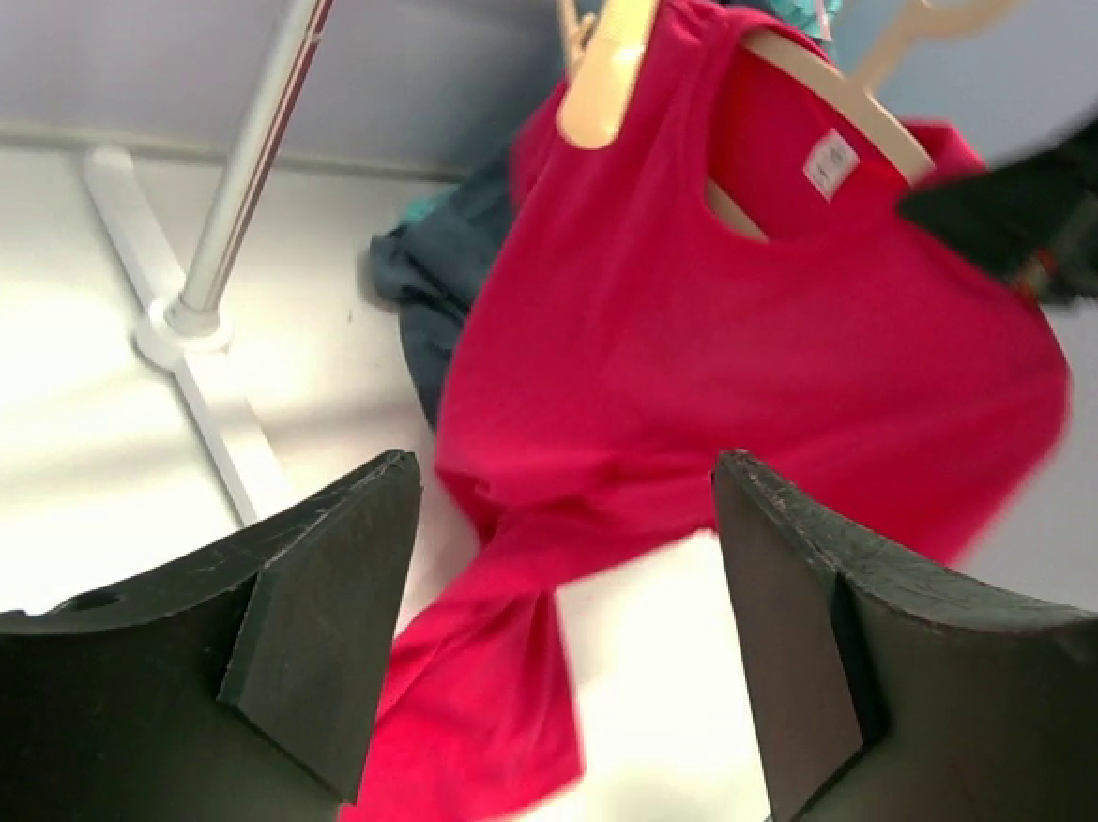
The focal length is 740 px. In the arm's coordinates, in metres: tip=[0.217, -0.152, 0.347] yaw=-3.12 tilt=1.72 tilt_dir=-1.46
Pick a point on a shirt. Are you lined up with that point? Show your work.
Shirt: pixel (738, 353)
Going straight down, the gripper lands: below the image
Gap right in the image ≈ 0.159 m
Gap up in the image ≈ 0.230 m
Image right, in the arm's axes = (cos(yaw), sin(yaw)) = (cos(-3.12), sin(-3.12)) = (-1.000, -0.022)
Image up, in the arm's axes = (-sin(yaw), cos(yaw)) = (0.022, -1.000)
Move = gap right · image right + gap up · image up = 0.159 · (-1.000, -0.022) + 0.230 · (0.022, -1.000) = (-0.154, -0.233) m
New position = tip + move = (0.217, -0.152) + (-0.154, -0.233) = (0.063, -0.385) m
Length of the move = √((-0.154)² + (-0.233)²) = 0.279 m
Lined up (within 0.02 m)? 0.279 ≥ 0.02, so no
